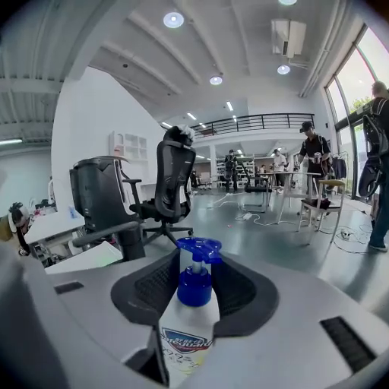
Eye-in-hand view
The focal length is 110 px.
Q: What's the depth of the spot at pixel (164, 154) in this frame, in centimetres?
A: around 84.0 centimetres
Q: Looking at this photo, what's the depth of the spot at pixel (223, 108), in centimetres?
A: around 579.8 centimetres
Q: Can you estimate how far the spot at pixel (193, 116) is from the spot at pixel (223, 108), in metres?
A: around 1.949 metres
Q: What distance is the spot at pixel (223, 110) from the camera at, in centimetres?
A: around 586.5 centimetres
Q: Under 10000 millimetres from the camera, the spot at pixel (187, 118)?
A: yes
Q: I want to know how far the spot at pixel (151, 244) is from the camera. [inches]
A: around 45.3 inches
